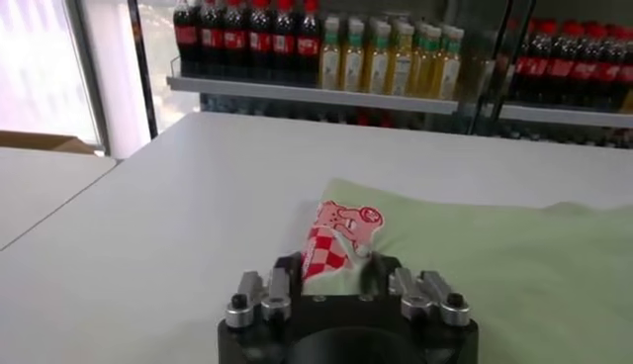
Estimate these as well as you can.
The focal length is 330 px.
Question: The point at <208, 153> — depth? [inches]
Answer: About 15.0 inches.

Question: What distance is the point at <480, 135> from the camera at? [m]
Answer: About 0.943 metres.

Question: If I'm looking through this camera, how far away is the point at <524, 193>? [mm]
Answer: About 369 millimetres.

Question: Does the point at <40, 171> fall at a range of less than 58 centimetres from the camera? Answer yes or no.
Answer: Yes.

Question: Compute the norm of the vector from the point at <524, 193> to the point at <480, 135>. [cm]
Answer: About 63.9 centimetres.

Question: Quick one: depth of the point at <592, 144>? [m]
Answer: About 1.193 metres.

